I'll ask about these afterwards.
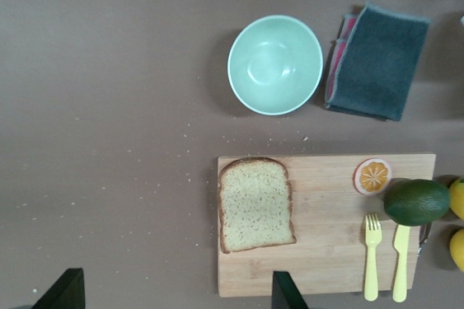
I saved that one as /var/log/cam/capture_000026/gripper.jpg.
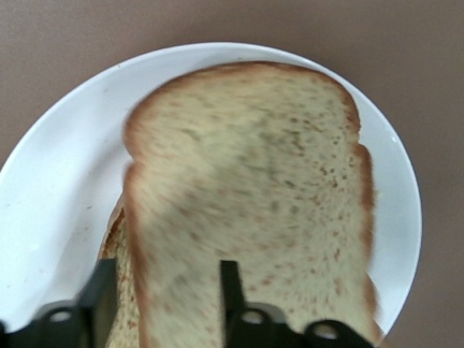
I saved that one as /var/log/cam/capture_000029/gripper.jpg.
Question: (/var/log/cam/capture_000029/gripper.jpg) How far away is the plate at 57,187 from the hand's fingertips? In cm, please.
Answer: Roughly 7.5 centimeters

